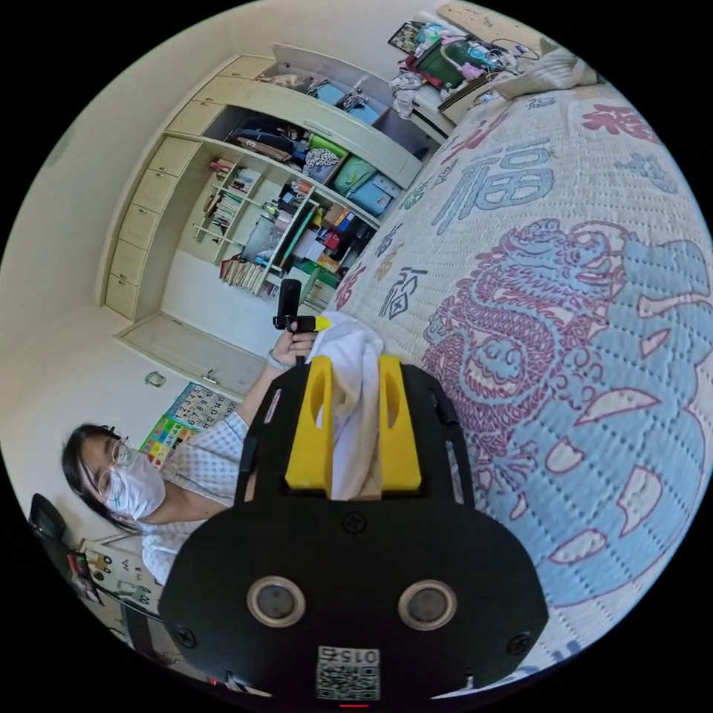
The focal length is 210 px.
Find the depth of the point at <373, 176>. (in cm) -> 168.2 cm
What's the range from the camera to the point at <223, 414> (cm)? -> 177.7 cm
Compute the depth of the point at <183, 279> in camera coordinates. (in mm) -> 2127 mm
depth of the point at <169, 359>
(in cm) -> 178.2 cm
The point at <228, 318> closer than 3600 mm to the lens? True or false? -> true
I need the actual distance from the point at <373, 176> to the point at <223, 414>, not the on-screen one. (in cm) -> 287.9 cm
